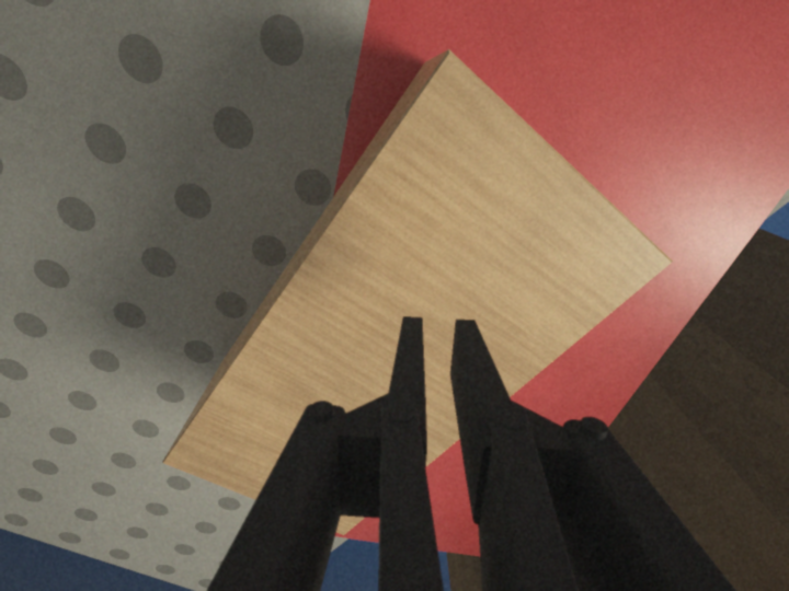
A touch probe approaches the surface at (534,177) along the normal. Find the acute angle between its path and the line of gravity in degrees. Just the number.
0
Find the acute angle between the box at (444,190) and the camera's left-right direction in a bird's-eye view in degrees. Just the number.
53
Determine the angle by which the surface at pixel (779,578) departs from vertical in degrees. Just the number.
0
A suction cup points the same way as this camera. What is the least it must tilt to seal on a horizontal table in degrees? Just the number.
29
